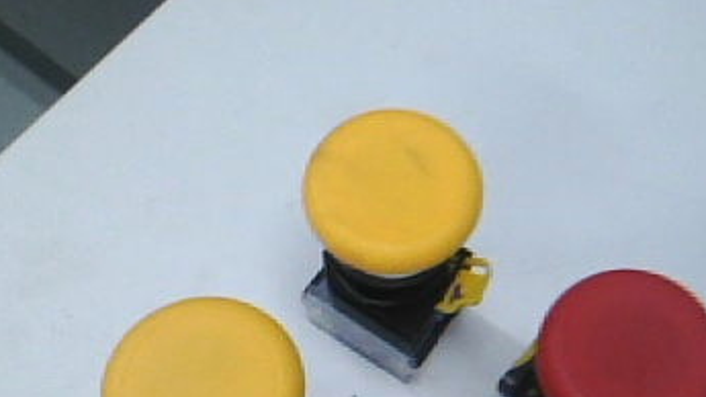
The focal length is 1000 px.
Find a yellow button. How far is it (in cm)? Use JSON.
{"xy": [393, 179], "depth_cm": 21.1}
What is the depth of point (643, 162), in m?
0.31
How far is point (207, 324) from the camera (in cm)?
19.6
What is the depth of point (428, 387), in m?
0.28
